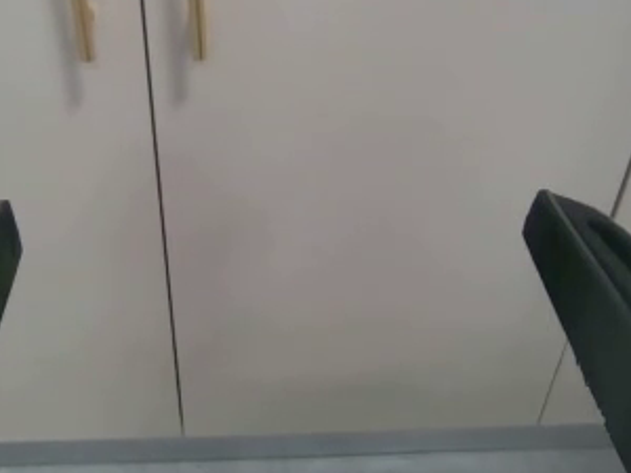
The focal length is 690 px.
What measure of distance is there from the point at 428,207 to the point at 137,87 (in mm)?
265

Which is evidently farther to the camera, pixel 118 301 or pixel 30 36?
pixel 118 301

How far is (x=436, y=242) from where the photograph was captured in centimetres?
62.7

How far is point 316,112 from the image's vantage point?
21.21 inches

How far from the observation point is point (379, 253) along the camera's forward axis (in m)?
0.625

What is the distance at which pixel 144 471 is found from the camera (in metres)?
0.795

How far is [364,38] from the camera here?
0.511m

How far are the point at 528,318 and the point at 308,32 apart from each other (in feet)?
1.207

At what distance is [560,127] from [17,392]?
1.862 ft

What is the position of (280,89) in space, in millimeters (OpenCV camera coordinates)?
(-29, -113, 523)

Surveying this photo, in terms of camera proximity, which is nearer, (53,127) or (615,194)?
(53,127)

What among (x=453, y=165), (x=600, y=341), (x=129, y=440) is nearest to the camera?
(x=600, y=341)

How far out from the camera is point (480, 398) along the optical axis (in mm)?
756

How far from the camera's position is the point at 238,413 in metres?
0.725

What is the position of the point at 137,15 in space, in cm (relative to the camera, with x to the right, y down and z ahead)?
(-12.8, -15.8, 47.5)

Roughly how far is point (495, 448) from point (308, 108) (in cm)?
53.2

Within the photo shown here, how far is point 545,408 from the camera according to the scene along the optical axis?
77.8 centimetres

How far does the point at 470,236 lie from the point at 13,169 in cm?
39.7

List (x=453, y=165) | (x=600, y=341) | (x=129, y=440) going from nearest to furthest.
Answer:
(x=600, y=341), (x=453, y=165), (x=129, y=440)

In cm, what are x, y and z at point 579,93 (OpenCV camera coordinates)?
(20.3, -11.2, 56.4)

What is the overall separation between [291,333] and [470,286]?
0.174m

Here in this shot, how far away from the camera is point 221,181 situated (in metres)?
0.562

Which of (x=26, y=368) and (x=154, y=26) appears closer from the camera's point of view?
(x=154, y=26)
